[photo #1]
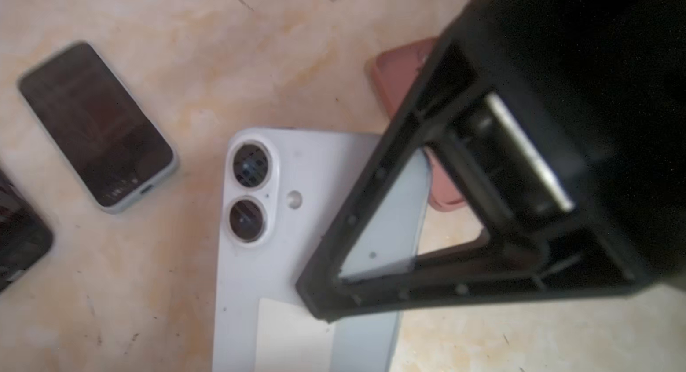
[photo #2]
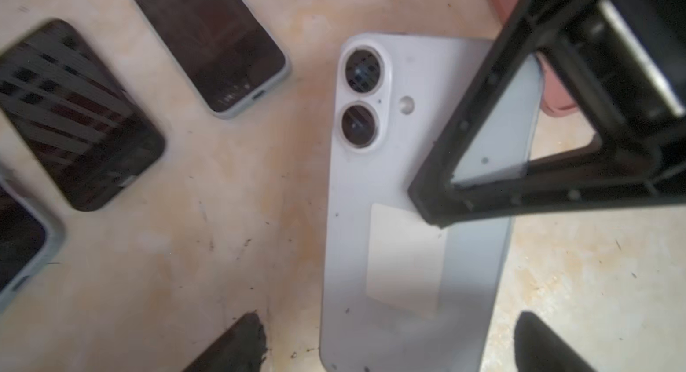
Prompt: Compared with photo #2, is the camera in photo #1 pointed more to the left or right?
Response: Right

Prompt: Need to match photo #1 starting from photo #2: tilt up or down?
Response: Up

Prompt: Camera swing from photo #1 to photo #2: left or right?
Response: Left

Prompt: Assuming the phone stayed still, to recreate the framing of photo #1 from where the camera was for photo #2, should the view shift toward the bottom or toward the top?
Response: Toward the top

